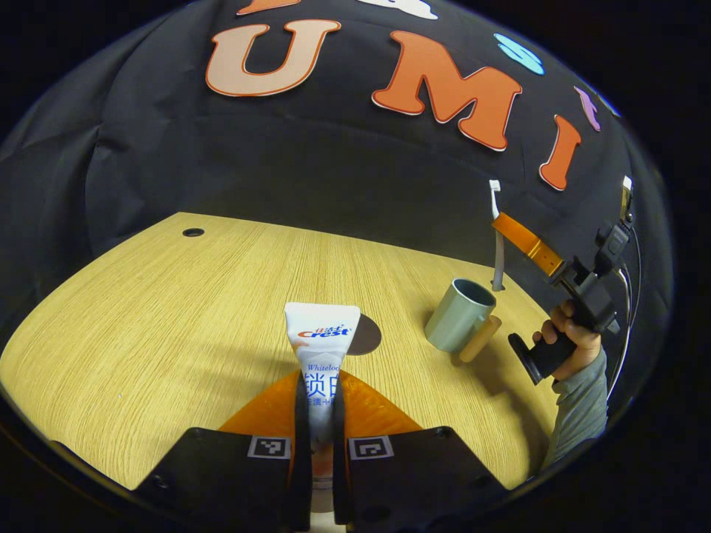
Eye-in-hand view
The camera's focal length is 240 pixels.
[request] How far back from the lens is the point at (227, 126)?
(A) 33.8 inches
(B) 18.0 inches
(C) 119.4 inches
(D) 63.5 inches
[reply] B
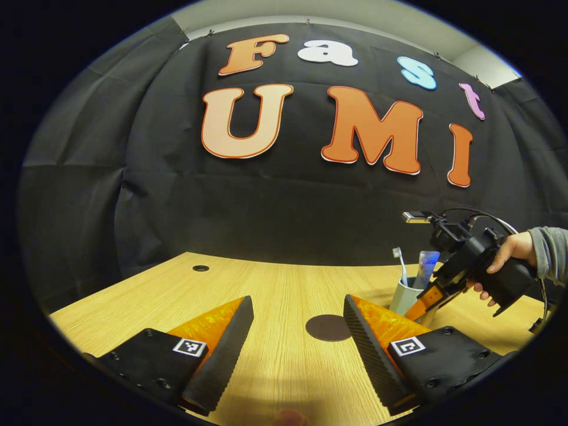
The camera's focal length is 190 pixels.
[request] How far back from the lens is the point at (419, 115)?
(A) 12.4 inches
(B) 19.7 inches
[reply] B
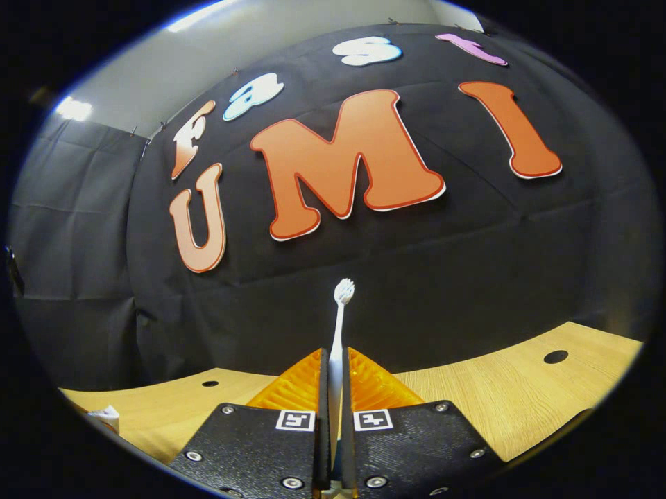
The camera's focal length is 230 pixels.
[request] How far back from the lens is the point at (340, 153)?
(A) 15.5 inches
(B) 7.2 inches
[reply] A
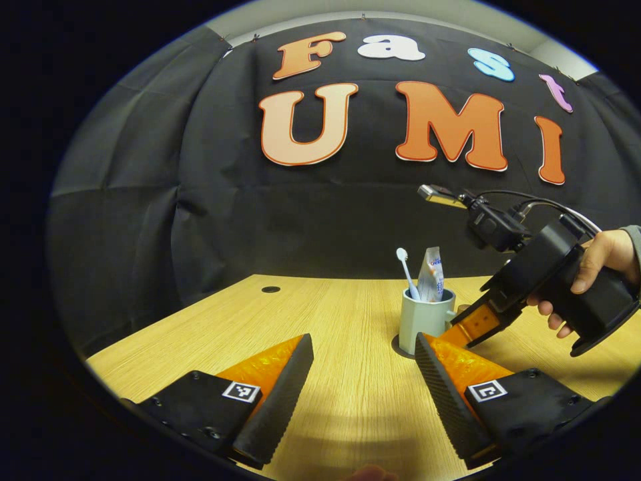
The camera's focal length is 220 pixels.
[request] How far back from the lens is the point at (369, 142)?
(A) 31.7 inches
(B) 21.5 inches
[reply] B
